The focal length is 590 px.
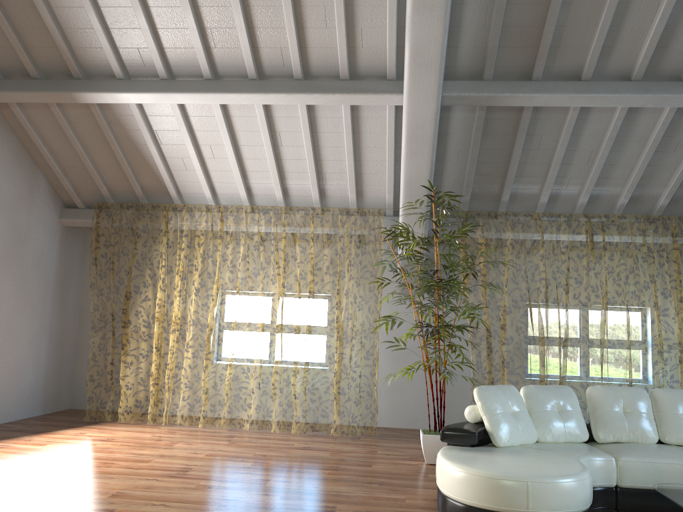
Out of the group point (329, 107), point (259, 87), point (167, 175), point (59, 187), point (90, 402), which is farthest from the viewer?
point (90, 402)

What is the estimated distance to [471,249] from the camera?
12878 mm

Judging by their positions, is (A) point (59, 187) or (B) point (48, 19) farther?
(A) point (59, 187)

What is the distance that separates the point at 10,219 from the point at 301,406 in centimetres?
854

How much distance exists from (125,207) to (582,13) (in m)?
14.4

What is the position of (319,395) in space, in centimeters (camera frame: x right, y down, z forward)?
(-50, 323, 1368)

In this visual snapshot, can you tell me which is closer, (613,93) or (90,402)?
(613,93)

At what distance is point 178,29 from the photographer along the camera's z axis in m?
5.19

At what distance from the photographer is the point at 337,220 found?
14.2 m

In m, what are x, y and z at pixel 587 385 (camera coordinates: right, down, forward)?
(4.37, 2.31, 10.52)

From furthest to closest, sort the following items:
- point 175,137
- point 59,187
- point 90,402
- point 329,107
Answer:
point 90,402 > point 59,187 > point 175,137 > point 329,107

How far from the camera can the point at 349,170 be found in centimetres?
642

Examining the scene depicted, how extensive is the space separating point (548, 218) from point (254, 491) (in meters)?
9.60

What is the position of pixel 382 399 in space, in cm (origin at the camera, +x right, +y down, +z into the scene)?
(51, 179, 737)

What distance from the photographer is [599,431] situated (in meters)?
4.42

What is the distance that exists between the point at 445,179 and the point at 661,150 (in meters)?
2.16

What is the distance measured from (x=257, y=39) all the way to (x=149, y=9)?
3.05ft

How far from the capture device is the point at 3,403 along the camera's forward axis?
21.0 ft

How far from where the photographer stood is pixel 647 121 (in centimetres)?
562

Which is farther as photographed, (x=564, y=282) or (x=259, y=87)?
(x=564, y=282)

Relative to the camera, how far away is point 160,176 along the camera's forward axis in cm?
686

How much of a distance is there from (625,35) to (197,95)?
3732 millimetres

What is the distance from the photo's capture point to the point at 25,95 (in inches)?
221
